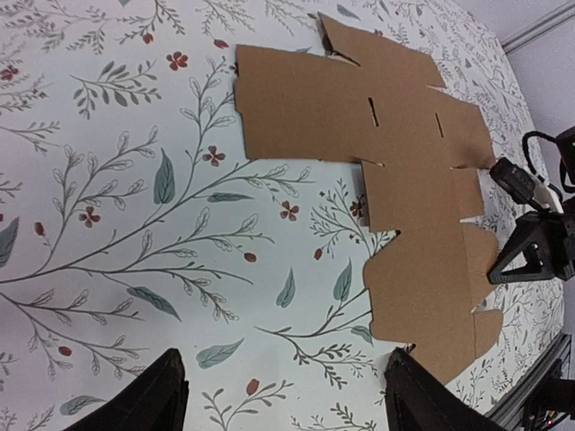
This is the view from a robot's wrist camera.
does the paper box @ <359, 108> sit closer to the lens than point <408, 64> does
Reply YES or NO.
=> YES
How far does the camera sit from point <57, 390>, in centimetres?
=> Point <57, 390> is at a depth of 12.2 centimetres.
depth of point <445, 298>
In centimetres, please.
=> From the viewpoint of this photo, point <445, 298> is 26.0 centimetres away.
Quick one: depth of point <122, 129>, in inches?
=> Looking through the camera, point <122, 129> is about 6.7 inches away.
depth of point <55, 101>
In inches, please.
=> The distance between the lens and point <55, 101> is 6.0 inches.
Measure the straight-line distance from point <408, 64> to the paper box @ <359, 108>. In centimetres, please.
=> The actual distance between point <408, 64> and the paper box @ <359, 108> is close to 12.5 centimetres.
